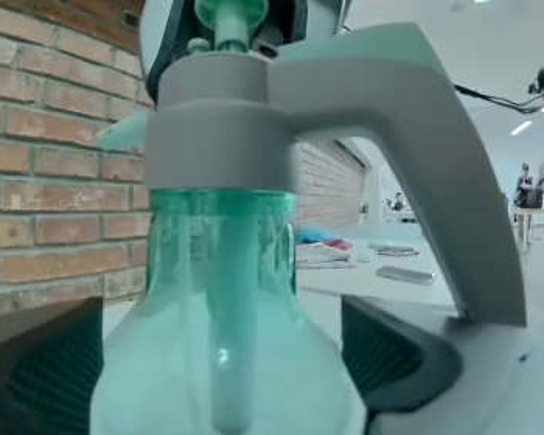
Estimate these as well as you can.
Is the surface at (81,184) nearer the camera than the surface at (163,0) is? Reply YES or NO.

NO

If you stretched a string from the surface at (342,167) straight to the surface at (81,184), how long would it be? Tell me briefly.

Looks like 190.8 cm.

How far is the surface at (386,291) away from the surface at (62,24)? Tell me briefly.

Somewhere around 88.1 cm.

How far is the surface at (62,24) from me, looking through this camera? Answer in a sentence.

It's roughly 23.0 cm from the lens.

What's the z-distance of the surface at (146,97) from the camera? Answer in a sentence.

It's about 41.9 cm away.

Where along the depth axis is the surface at (342,167), counting from the camera? Tell me briefly.

Somewhere near 194.5 cm.

Which is the closer of the two, the surface at (386,291) or the surface at (117,30)? Tell me briefly.

Closer: the surface at (117,30)

